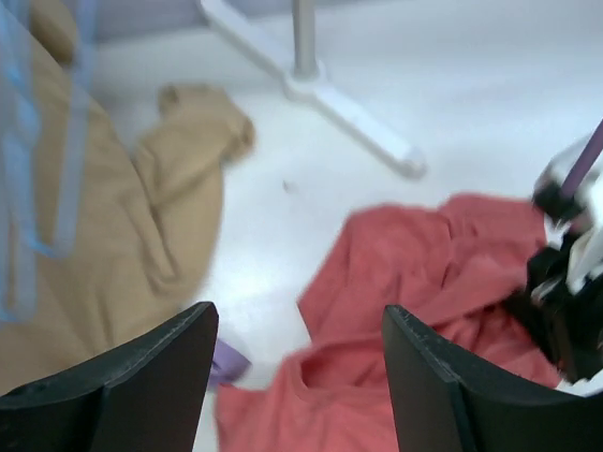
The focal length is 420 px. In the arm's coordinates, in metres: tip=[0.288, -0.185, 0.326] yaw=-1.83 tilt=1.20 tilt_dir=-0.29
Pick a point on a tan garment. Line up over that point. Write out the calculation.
Tan garment: at (136, 265)
Where the gripper would land: (288, 367)
Error right in the picture ≈ -0.148 m
Error up in the picture ≈ 0.094 m
Picture right, in the arm's axes = (cos(yaw), sin(yaw)) = (cos(-1.83), sin(-1.83)) = (-0.256, -0.967)
Picture up, in the arm's axes = (-sin(yaw), cos(yaw)) = (0.967, -0.256)
Move = error right × picture right + error up × picture up = -0.148 × (-0.256, -0.967) + 0.094 × (0.967, -0.256) = (0.129, 0.119) m
Target = tip + move = (0.288, -0.185) + (0.129, 0.119) = (0.417, -0.066) m
Length of the move = √(0.129² + 0.119²) = 0.176 m
Lined up to begin with (within 0.02 m)? 0.176 ≥ 0.02, so no
